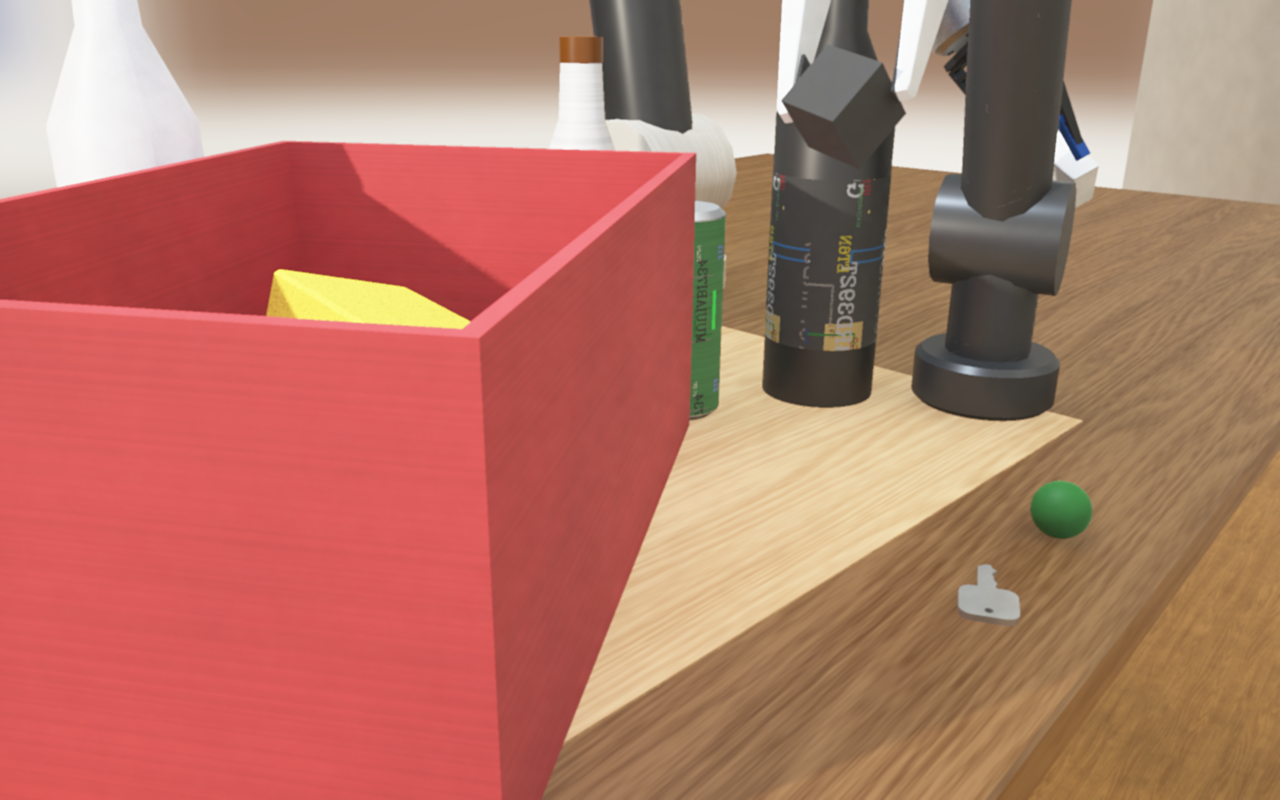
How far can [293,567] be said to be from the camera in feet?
0.912

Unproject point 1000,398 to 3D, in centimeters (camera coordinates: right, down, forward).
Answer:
(23.0, -0.1, 65.5)

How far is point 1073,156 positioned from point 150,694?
644 millimetres

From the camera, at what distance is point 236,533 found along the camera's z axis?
27.8 centimetres

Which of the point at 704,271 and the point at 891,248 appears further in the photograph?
the point at 891,248

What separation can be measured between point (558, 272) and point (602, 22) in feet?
2.170

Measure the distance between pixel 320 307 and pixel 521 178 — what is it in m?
0.196

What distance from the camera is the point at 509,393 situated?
272mm

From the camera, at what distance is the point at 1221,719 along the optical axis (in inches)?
70.97

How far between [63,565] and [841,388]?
0.493 metres

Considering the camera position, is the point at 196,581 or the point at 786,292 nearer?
the point at 196,581

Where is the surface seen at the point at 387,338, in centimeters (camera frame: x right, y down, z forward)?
(-6.1, -1.5, 24.9)

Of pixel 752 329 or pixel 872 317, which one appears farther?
pixel 752 329

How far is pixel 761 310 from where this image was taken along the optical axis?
921mm

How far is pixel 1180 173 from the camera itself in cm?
446.7

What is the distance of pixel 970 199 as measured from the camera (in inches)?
25.16

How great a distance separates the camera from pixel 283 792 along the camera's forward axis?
0.307m
